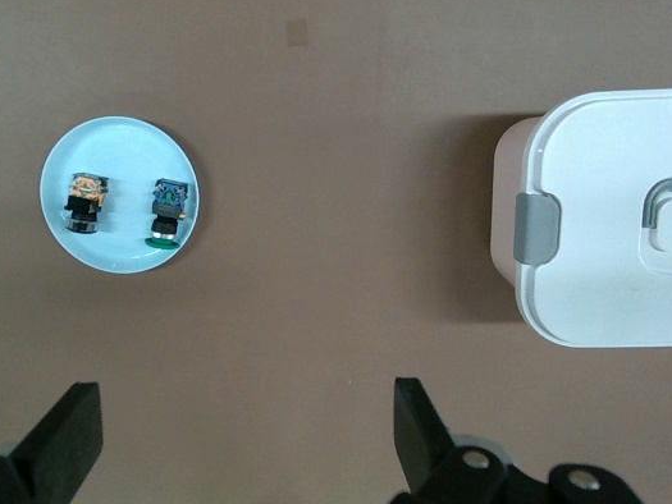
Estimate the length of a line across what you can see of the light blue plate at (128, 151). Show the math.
Real span ~ 18.3 cm
Edge pixels: (65, 248), (173, 141)
Span in the image = sqrt((173 - 65)**2 + (248 - 141)**2) = 152 px
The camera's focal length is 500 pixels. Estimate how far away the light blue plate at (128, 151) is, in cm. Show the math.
Depth = focal length * real span / span in the image = 500 * 18.3 / 152 = 60.2 cm
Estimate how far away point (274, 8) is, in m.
0.552
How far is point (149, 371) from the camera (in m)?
0.630
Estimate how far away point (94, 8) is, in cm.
55.4
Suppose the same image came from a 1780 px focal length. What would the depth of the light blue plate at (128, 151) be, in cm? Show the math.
Depth = focal length * real span / span in the image = 1780 * 18.3 / 152 = 214.3 cm
